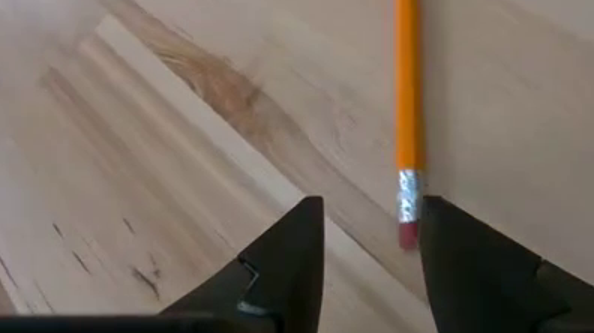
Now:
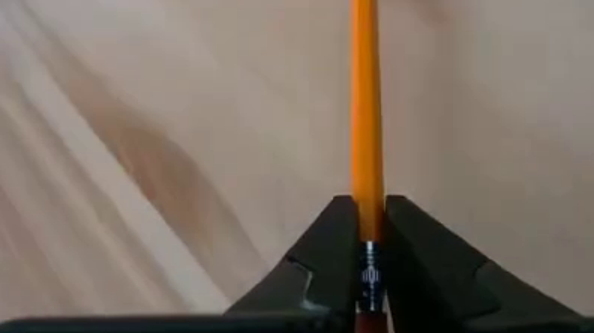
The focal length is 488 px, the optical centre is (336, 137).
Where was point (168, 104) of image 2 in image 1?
[229, 38]
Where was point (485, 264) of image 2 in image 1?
on the gripper
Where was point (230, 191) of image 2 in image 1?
[291, 105]
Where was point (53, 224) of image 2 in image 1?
[148, 146]
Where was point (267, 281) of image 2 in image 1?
on the gripper
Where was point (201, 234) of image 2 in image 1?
[272, 143]
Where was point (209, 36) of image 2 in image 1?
out of view
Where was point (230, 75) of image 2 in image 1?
[279, 7]
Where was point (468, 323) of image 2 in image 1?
on the gripper
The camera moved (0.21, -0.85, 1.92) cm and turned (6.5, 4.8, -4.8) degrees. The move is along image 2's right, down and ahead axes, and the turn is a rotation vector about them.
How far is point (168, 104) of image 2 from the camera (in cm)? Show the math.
In image 1: (229, 38)
Lens distortion: small
Corrected for the turn = (229, 38) rotated by (-6.5, -4.8, 4.8) degrees = (194, 83)
Disparity in x = 194 − 168 = 26 px
Pixels from centre = 194 − 336 = -142 px
Depth = (focal length × move right − pixels from centre × move ahead) ÷ disparity = (488 × 0.21 − (-142) × 1.92) ÷ 26 = (102.48 − (-272.64)) ÷ 26 = 375.12 ÷ 26 = 14.4 cm
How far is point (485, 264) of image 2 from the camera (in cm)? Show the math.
In image 1: it moves with the camera, so can't triangulate
Depth ≈ 7.2 cm
